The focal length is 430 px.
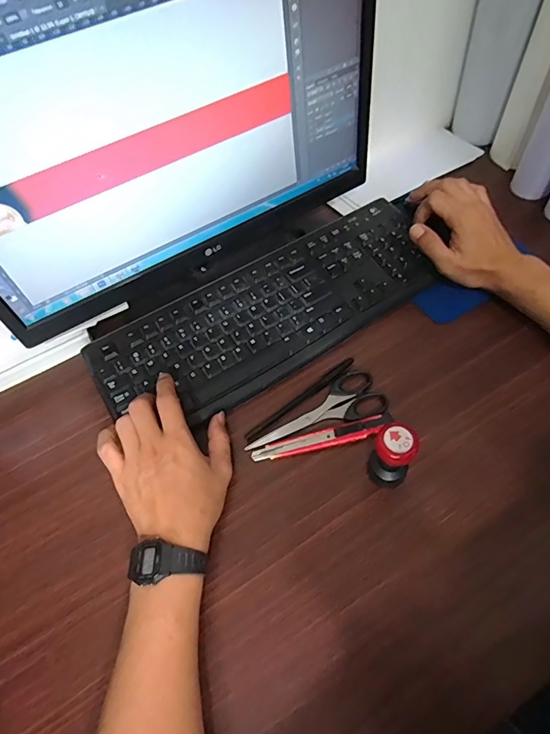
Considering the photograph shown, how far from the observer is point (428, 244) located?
19.43 inches

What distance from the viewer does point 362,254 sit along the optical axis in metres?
0.544

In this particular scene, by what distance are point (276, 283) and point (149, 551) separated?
0.324m

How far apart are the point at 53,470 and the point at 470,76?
2.558 ft

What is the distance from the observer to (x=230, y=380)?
1.542 feet

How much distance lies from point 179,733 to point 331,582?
153 millimetres

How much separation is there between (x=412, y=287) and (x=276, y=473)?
0.917ft

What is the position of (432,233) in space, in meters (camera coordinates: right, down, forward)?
(0.179, -0.152, 0.487)

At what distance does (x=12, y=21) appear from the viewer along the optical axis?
0.277 metres

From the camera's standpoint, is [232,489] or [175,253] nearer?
[232,489]

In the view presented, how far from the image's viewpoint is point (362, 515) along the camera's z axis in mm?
401

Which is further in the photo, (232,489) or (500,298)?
(500,298)

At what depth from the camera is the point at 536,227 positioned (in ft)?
1.972

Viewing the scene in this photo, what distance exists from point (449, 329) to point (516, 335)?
0.072m

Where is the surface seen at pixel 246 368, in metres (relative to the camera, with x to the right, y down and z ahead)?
(-0.032, 0.002, 0.476)

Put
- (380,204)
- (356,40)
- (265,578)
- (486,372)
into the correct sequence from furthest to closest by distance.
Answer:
(380,204) → (486,372) → (356,40) → (265,578)

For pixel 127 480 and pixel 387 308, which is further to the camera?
pixel 387 308

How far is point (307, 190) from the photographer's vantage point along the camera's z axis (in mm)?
503

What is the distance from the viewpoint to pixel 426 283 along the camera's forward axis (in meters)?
0.523

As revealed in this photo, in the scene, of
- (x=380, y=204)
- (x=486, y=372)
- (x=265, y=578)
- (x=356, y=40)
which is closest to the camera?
(x=265, y=578)

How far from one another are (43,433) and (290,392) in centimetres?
27.8

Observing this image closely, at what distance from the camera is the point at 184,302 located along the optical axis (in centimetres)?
51.4

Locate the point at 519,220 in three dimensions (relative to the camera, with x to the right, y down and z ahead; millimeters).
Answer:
(353, -212, 618)
